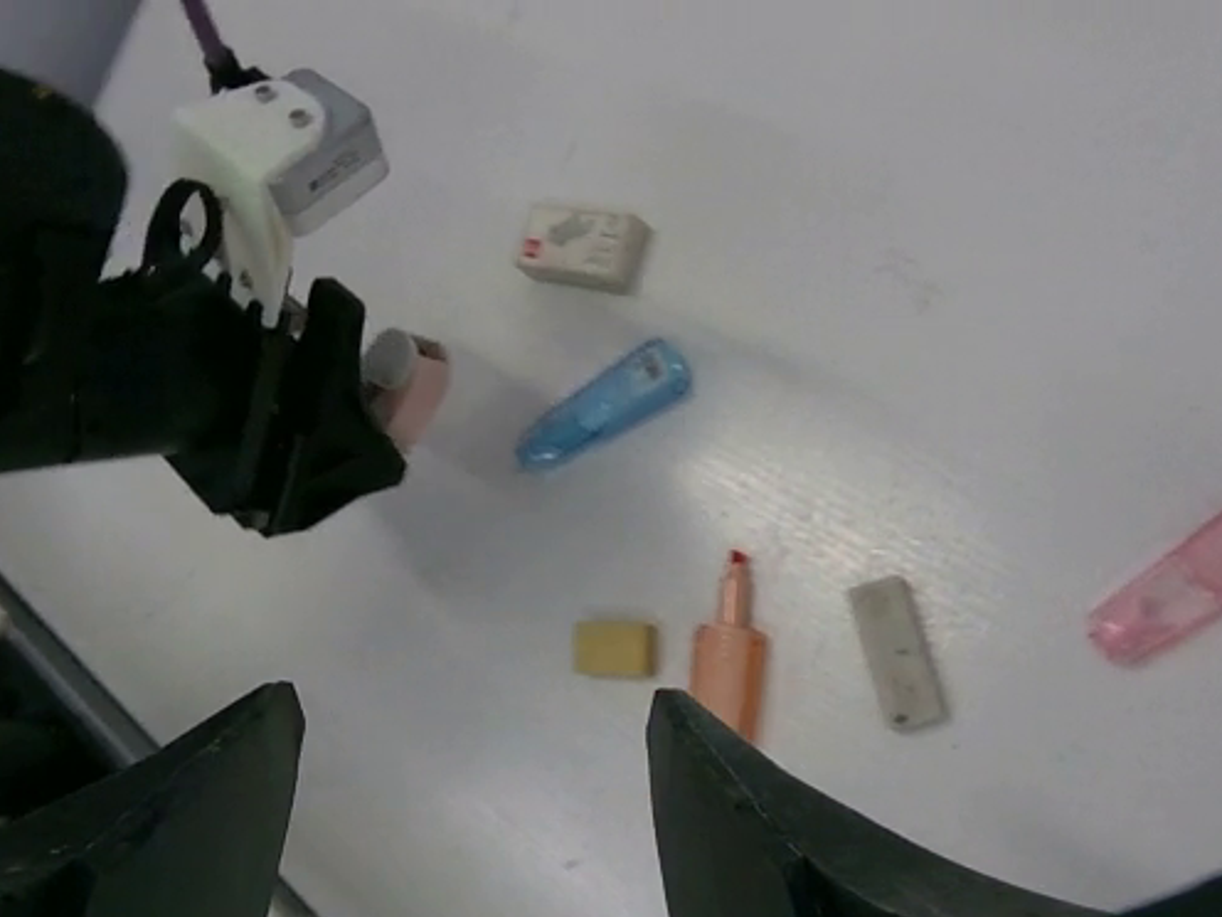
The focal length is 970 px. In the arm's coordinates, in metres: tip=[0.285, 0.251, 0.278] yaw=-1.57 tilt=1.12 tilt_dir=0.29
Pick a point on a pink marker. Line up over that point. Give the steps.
Pink marker: at (1220, 565)
Going straight down, the gripper lands at: (840, 734)
Offset right in the picture ≈ 0.123 m
Offset up in the picture ≈ 0.052 m
Picture right, in the arm's axes = (cos(yaw), sin(yaw)) = (cos(-1.57), sin(-1.57)) = (0.001, -1.000)
Picture up, in the arm's axes = (-sin(yaw), cos(yaw)) = (1.000, 0.001)
Move = offset right × picture right + offset up × picture up = 0.123 × (0.001, -1.000) + 0.052 × (1.000, 0.001) = (0.052, -0.123) m
Target = tip + move = (0.285, 0.251) + (0.052, -0.123) = (0.337, 0.128) m
Length of the move = √(0.052² + (-0.123)²) = 0.134 m
Lined up before the move (within 0.02 m)? 0.134 ≥ 0.02, so no
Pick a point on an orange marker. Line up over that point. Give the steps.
Orange marker: at (728, 647)
Going straight down, the gripper lands at: (840, 734)
Offset right in the picture ≈ -0.039 m
Offset up in the picture ≈ 0.034 m
Picture right, in the arm's axes = (cos(yaw), sin(yaw)) = (cos(-1.57), sin(-1.57)) = (0.001, -1.000)
Picture up, in the arm's axes = (-sin(yaw), cos(yaw)) = (1.000, 0.001)
Move = offset right × picture right + offset up × picture up = -0.039 × (0.001, -1.000) + 0.034 × (1.000, 0.001) = (0.034, 0.039) m
Target = tip + move = (0.285, 0.251) + (0.034, 0.039) = (0.319, 0.290) m
Length of the move = √(0.034² + 0.039²) = 0.052 m
Lined up before the move (within 0.02 m)? 0.052 ≥ 0.02, so no
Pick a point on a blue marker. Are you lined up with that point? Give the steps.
Blue marker: at (651, 375)
Going straight down, the gripper lands at: (840, 734)
Offset right in the picture ≈ -0.066 m
Offset up in the picture ≈ 0.150 m
Picture right, in the arm's axes = (cos(yaw), sin(yaw)) = (cos(-1.57), sin(-1.57)) = (0.001, -1.000)
Picture up, in the arm's axes = (-sin(yaw), cos(yaw)) = (1.000, 0.001)
Move = offset right × picture right + offset up × picture up = -0.066 × (0.001, -1.000) + 0.150 × (1.000, 0.001) = (0.150, 0.066) m
Target = tip + move = (0.285, 0.251) + (0.150, 0.066) = (0.435, 0.317) m
Length of the move = √(0.150² + 0.066²) = 0.164 m
Lined up (within 0.02 m)? 0.164 ≥ 0.02, so no
